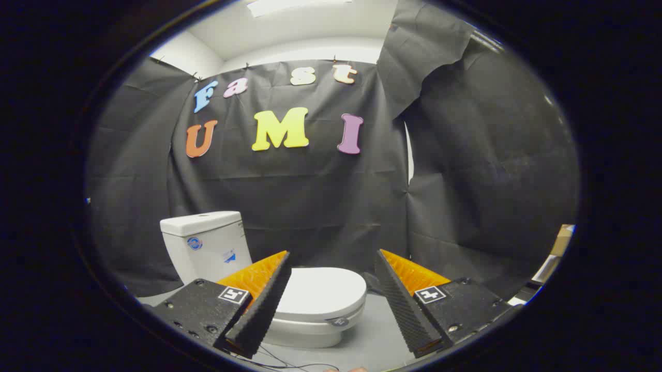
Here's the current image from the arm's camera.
Give the 3D distance separating the point at (287, 213) and the point at (341, 114). (in cm) Round it. Answer: 84 centimetres.
Find the distance between the point at (299, 149) and the camera. (in cm) Round it. Answer: 103 centimetres.
Measure the straight-line distance from the point at (299, 149) to the point at (369, 110). (in cm) Round it. Answer: 58 centimetres.
Need depth of the point at (341, 114) from the camera. (in cm) Round it. Answer: 104 centimetres.
Tell me the distance from the viewpoint to the point at (304, 121). (in cm) Round it. Answer: 101 centimetres.
